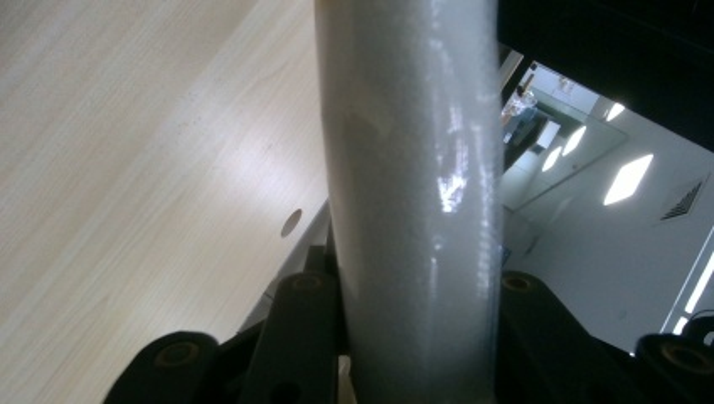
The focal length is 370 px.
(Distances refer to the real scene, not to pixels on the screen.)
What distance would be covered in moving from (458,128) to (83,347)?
0.349 metres

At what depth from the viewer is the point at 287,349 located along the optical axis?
2.38 inches

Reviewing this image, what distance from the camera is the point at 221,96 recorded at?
27.2cm

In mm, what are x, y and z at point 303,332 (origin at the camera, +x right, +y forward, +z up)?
(-9, 64, -23)

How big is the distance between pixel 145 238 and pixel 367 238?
10.80 inches

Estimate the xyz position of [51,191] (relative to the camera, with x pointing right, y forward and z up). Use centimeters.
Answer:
(-16.4, 19.5, 0.6)

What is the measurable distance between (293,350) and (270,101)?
0.984 ft

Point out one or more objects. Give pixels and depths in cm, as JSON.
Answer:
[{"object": "bag", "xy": [408, 184], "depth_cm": 6.1}]

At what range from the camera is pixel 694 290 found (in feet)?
9.242

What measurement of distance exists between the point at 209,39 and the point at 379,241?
22.4cm

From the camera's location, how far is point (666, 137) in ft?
10.589

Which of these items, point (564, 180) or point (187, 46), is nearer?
point (187, 46)

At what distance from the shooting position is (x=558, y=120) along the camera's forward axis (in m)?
3.718

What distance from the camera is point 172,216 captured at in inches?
11.74

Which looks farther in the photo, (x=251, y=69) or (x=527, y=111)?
(x=527, y=111)

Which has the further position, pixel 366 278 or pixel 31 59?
pixel 31 59

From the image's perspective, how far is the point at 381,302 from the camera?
0.213 ft

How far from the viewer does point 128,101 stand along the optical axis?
0.206m
